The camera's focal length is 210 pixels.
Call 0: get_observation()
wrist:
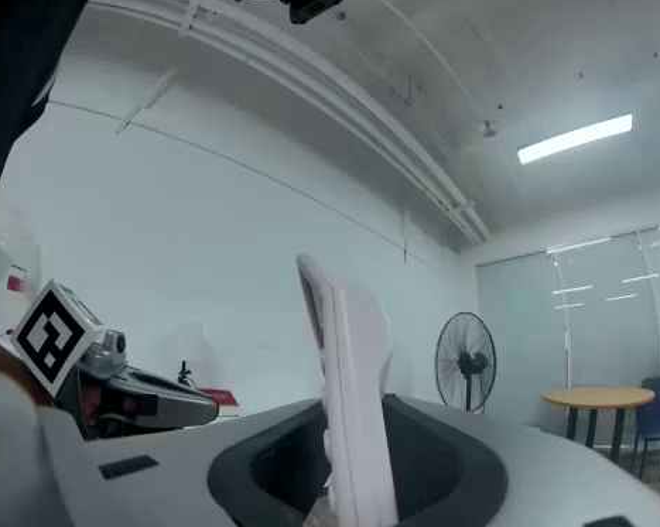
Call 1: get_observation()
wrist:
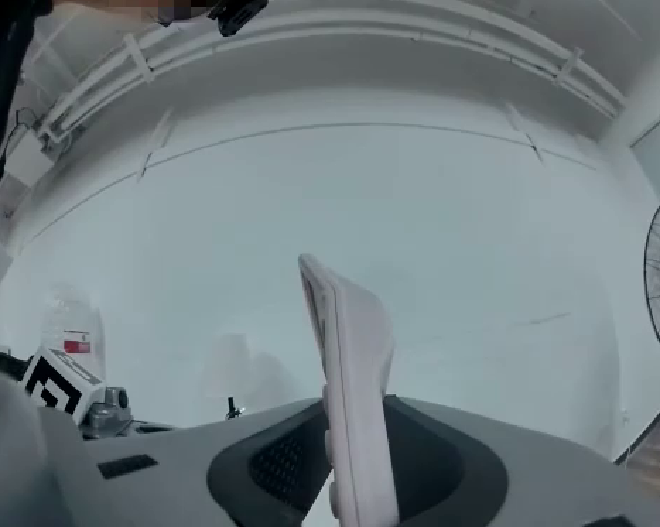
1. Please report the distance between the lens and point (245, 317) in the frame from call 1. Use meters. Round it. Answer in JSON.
{"value_m": 0.7}
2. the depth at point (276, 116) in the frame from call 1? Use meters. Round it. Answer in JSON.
{"value_m": 1.1}
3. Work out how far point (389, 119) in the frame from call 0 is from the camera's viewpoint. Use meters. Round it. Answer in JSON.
{"value_m": 1.4}
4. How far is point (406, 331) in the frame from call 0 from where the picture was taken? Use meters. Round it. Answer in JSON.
{"value_m": 1.8}
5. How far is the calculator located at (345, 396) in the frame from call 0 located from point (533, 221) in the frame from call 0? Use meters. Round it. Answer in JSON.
{"value_m": 3.3}
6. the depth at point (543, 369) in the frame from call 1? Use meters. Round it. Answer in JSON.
{"value_m": 0.5}
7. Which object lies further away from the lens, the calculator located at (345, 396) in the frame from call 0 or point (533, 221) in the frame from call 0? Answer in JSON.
{"value": "point (533, 221) in the frame from call 0"}
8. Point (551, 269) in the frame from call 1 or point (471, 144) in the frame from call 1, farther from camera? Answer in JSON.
{"value": "point (471, 144) in the frame from call 1"}
